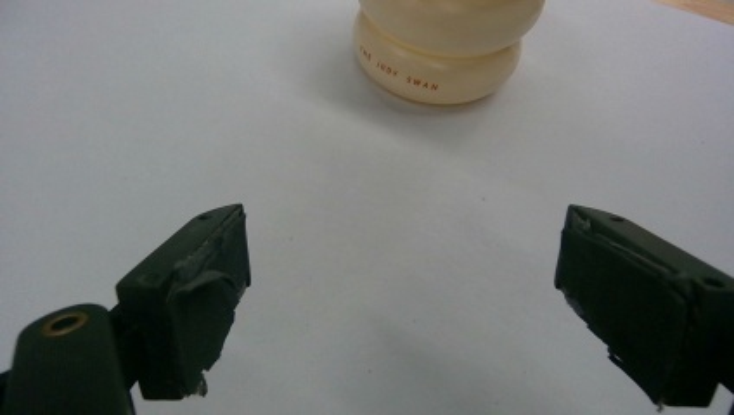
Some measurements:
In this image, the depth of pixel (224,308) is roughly 8 centimeters.
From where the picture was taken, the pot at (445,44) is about 19 centimeters away.
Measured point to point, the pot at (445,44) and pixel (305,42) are 11 centimeters apart.
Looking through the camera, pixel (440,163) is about 20 centimeters away.
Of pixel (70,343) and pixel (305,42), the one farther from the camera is pixel (305,42).
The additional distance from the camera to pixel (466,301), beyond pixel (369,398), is 2 centimeters.
